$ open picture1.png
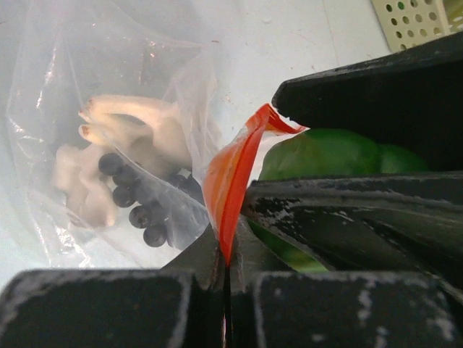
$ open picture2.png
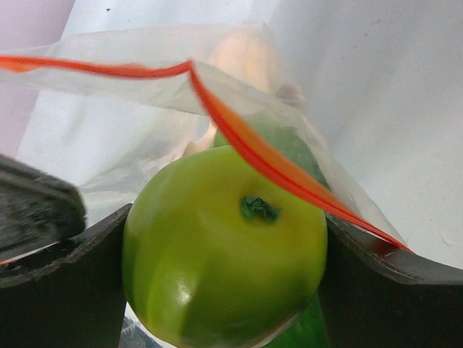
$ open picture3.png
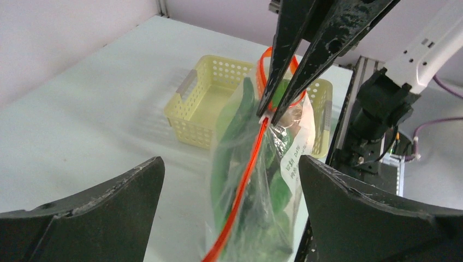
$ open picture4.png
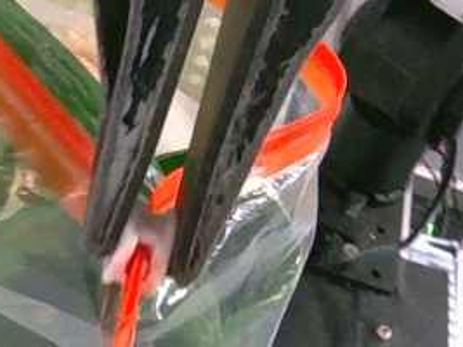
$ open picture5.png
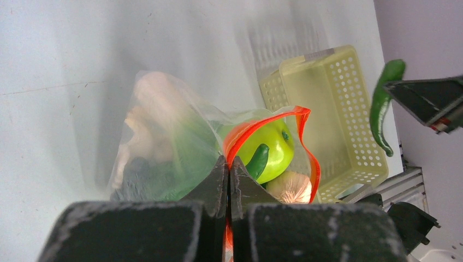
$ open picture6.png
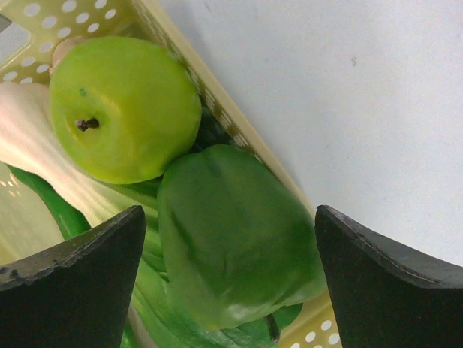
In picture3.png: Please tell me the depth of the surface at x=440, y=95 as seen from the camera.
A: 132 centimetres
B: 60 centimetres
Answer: B: 60 centimetres
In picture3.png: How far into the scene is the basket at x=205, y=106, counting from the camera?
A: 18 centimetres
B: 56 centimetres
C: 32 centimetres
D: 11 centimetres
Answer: B: 56 centimetres
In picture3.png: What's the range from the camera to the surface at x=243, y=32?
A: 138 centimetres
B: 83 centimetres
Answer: B: 83 centimetres
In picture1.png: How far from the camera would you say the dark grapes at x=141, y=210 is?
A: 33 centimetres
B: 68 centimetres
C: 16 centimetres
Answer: A: 33 centimetres
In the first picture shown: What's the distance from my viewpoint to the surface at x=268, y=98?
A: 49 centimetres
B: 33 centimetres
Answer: B: 33 centimetres
